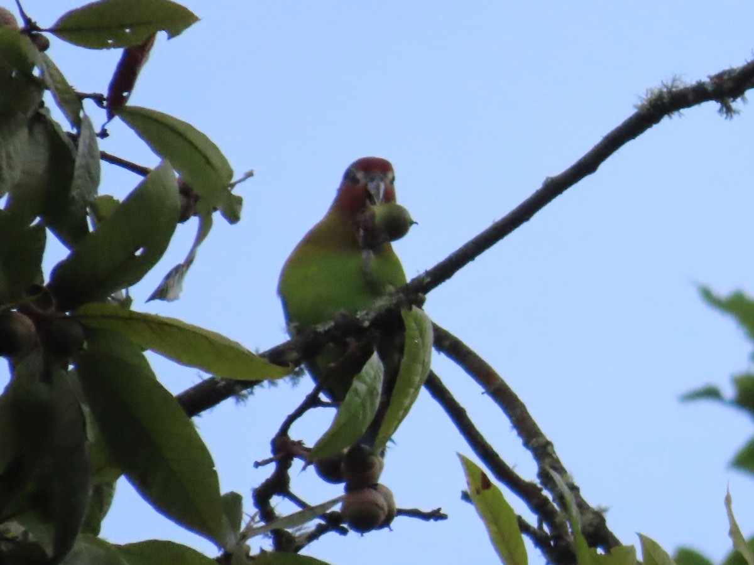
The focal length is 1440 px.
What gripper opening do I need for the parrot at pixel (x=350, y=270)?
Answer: 6.0 cm.
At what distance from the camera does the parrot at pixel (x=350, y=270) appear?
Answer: 73.8 cm.
